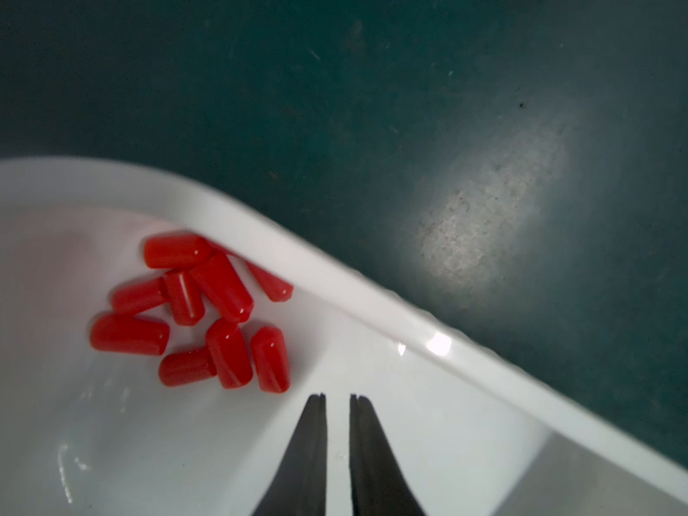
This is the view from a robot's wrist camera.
**Question:** What's the distance from my viewpoint to the point at (23, 484) (centimeters)?
**Answer:** about 10.8 cm

**Question:** depth from camera for the point at (606, 27)
(Unit: centimeters)
**Answer:** about 10.2 cm

**Question:** Find which of the point at (95, 268) and the point at (372, 450) lies farther from the camera.
**Answer:** the point at (95, 268)

**Question:** In terms of distance to the camera, which is greater: the point at (493, 269) or the point at (382, 41)?
**Answer:** the point at (493, 269)

**Question:** Give me the range from the camera to the point at (273, 16). (Unit: centimeters)
**Answer:** about 8.9 cm

